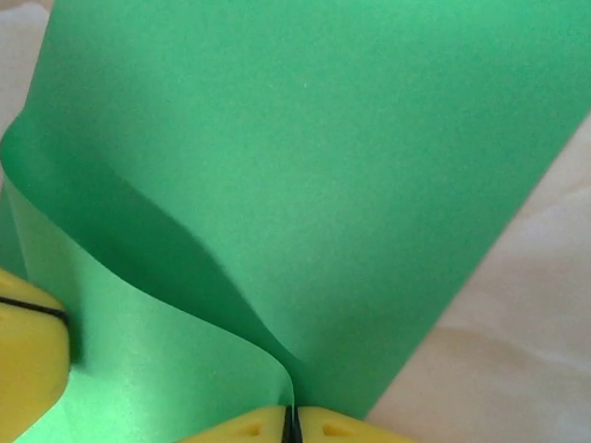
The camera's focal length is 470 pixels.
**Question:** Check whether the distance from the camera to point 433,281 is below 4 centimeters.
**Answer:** no

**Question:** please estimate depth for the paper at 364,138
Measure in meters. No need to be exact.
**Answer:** 0.08

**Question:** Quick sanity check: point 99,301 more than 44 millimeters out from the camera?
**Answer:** yes

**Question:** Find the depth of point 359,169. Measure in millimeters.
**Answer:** 80

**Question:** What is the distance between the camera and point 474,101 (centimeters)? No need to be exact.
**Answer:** 7

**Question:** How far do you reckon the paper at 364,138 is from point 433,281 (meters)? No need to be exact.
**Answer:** 0.03

